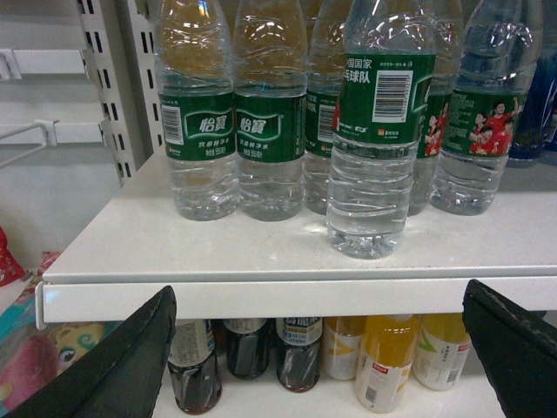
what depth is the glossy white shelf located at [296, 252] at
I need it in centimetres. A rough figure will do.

29

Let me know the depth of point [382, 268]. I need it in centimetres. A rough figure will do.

27

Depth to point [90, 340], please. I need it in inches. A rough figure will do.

18

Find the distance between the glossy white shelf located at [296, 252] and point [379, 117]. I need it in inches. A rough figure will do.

5

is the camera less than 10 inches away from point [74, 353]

No.

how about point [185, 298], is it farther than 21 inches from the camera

No.

